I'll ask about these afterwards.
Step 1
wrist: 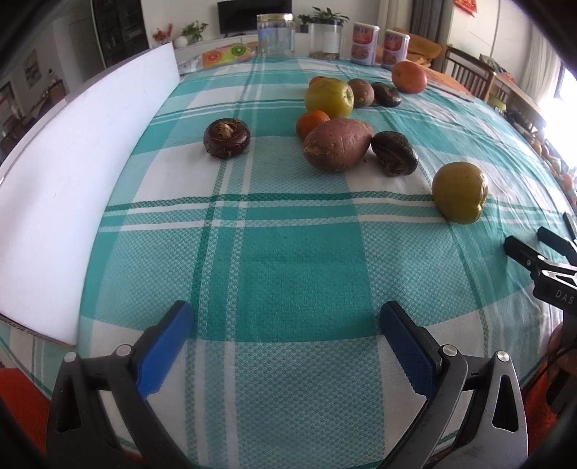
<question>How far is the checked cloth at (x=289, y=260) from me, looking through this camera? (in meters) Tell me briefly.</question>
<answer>Roughly 0.127 m.</answer>
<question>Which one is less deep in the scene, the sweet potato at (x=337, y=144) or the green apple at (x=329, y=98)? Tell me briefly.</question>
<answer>Closer: the sweet potato</answer>
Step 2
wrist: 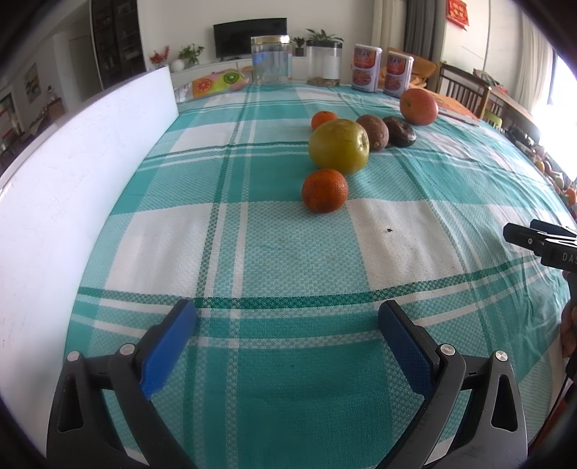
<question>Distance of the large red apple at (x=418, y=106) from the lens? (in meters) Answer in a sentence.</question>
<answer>Its depth is about 0.259 m.</answer>
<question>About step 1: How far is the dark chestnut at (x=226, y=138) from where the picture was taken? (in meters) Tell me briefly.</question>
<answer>Estimated at 0.165 m.</answer>
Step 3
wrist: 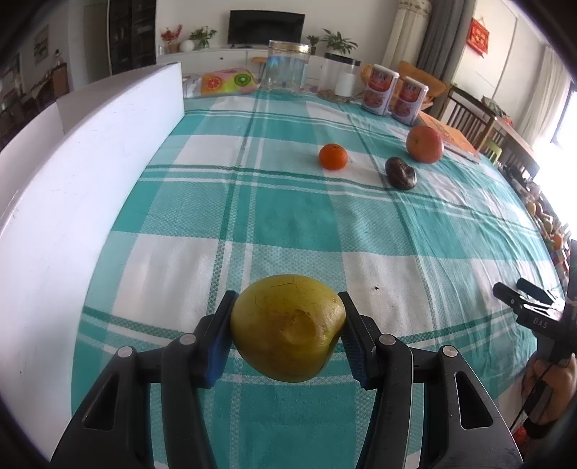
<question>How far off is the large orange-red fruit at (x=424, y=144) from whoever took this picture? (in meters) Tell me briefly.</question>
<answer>Close to 0.284 m.</answer>
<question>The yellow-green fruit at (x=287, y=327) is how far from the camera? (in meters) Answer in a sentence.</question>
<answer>I'd say 0.077 m.</answer>
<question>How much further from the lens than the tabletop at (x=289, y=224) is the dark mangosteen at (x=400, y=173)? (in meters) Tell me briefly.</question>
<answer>by 0.044 m</answer>
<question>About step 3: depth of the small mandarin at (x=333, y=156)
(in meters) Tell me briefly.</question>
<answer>Approximately 0.240 m.</answer>
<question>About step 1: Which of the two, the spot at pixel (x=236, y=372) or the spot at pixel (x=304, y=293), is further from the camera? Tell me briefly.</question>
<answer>The spot at pixel (x=304, y=293), I'd say.</answer>
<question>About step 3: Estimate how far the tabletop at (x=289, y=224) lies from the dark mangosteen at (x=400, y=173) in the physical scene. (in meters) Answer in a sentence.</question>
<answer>They're about 0.159 m apart.</answer>
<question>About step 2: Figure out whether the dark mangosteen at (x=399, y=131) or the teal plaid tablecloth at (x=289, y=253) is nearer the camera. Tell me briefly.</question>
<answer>The teal plaid tablecloth, by the look of it.</answer>
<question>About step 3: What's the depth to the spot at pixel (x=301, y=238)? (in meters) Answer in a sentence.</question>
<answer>I'd estimate 0.186 m.</answer>
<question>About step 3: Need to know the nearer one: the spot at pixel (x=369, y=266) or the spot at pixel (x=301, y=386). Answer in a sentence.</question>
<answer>The spot at pixel (x=301, y=386) sits closer.</answer>
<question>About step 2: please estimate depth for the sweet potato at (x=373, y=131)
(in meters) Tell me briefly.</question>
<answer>Maybe 0.190 m.</answer>
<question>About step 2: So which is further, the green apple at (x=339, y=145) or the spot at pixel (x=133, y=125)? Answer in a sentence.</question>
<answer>The spot at pixel (x=133, y=125), it's more distant.</answer>
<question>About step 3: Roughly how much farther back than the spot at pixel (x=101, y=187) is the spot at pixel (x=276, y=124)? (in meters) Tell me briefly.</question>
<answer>Roughly 0.170 m farther from the camera.</answer>
